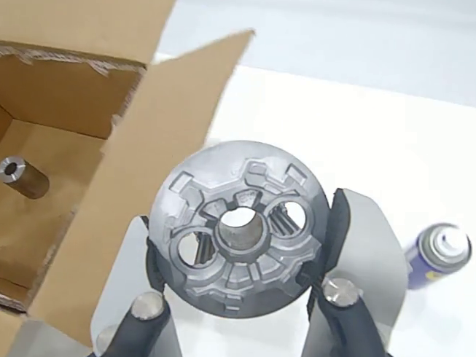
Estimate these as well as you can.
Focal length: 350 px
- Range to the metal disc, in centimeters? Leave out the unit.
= 10.6
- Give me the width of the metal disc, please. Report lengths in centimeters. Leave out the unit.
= 5.3
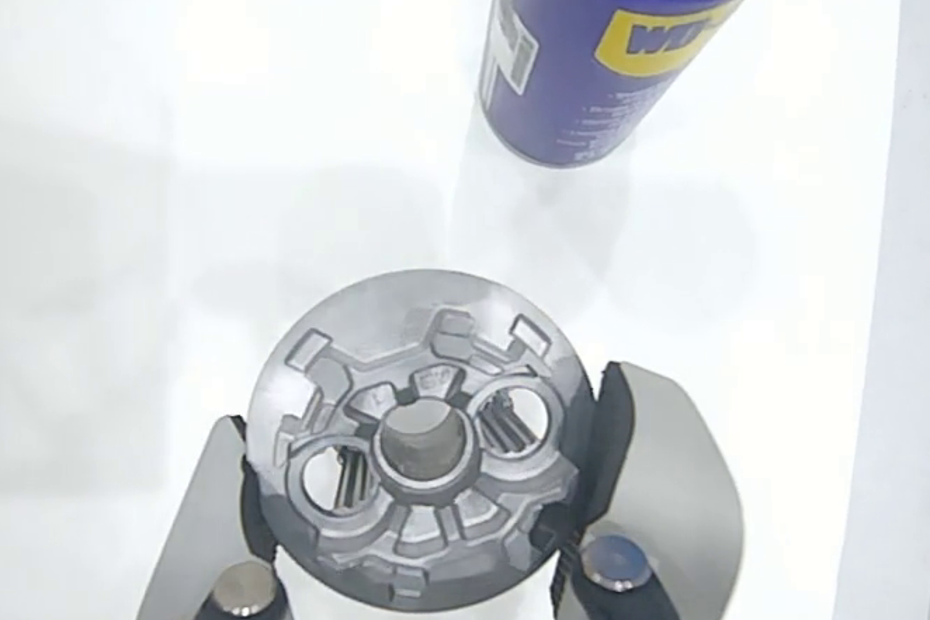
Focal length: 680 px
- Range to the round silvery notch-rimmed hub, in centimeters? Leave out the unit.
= 10.2
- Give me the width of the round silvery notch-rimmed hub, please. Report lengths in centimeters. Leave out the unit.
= 5.2
